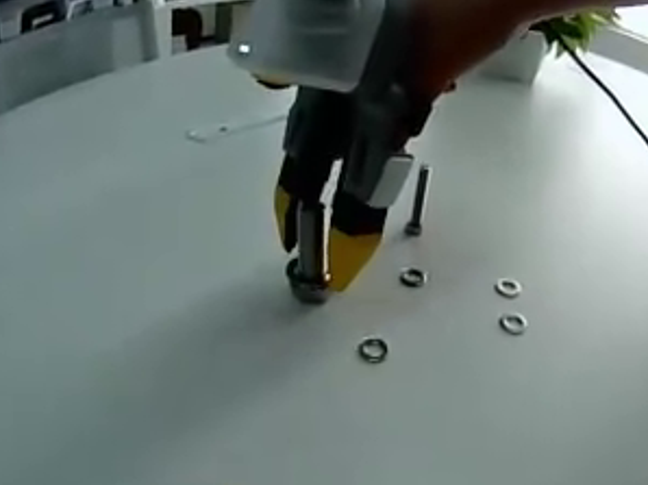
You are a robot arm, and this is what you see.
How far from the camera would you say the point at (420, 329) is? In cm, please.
29.0 centimeters

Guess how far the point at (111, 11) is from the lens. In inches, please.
37.1 inches

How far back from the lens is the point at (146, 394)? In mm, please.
248 millimeters

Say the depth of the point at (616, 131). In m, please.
0.717 meters

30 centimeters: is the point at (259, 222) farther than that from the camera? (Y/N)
Y

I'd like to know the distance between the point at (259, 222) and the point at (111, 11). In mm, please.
918 millimeters

